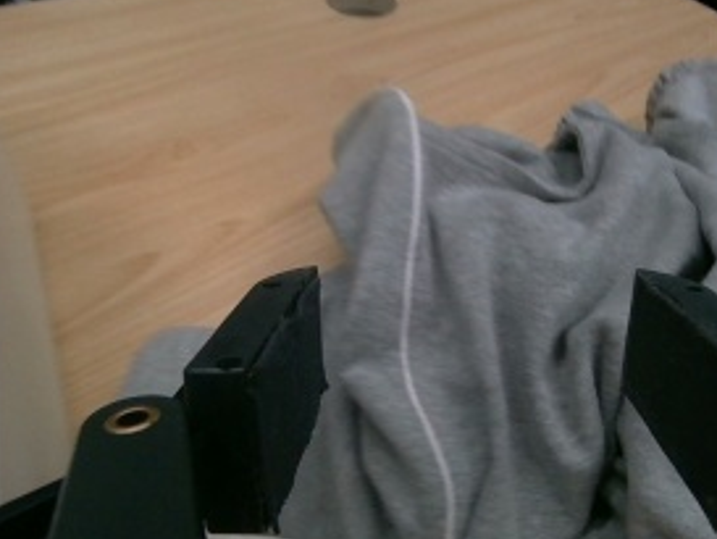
the grey garment at (521, 266) depth from viewpoint ... 16.5 centimeters
the spot at (513, 117) depth from viewpoint ... 32.3 centimeters
the spot at (615, 395) depth from viewpoint ... 15.3 centimeters
the spot at (132, 169) depth from viewpoint ... 28.3 centimeters
